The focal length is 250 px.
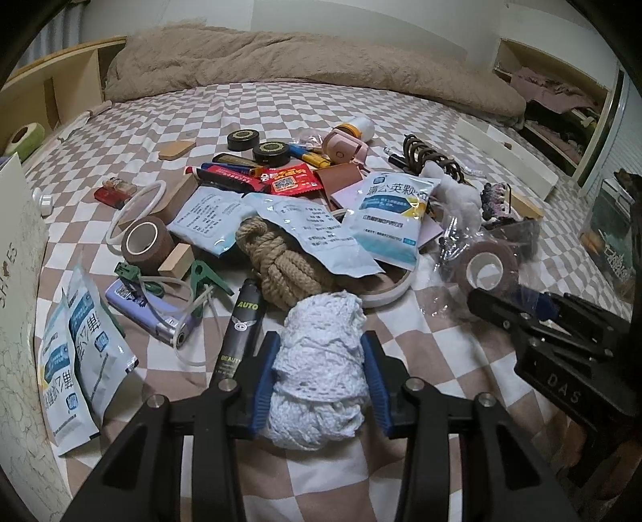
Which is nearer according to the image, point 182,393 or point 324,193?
point 182,393

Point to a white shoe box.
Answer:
[16, 281]

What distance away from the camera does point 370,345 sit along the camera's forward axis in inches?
3.99

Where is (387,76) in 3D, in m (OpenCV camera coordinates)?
(0.256, -0.737, 0.667)

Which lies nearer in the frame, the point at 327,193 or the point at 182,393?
the point at 182,393

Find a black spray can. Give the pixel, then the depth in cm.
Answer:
[241,321], 14.2 cm

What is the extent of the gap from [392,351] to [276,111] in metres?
0.489

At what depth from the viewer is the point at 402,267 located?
0.173 meters

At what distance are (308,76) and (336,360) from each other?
2.997ft

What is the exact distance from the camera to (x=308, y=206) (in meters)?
0.181

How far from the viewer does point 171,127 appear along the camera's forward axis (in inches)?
14.01

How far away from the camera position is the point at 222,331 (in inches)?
5.62

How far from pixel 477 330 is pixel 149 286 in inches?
9.71

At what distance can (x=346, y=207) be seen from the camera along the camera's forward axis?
0.221 meters

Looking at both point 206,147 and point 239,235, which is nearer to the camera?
point 239,235

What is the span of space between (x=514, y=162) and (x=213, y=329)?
27.19 inches

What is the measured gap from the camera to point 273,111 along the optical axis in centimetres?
41.3

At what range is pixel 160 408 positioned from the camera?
0.060m

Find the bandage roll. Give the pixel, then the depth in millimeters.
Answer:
[488,268], 141 millimeters

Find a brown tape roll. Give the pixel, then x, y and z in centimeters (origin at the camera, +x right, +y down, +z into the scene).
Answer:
(146, 240), at (-13.0, -2.7, 15.2)

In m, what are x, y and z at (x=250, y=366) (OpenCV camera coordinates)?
(-0.026, 0.035, 0.087)
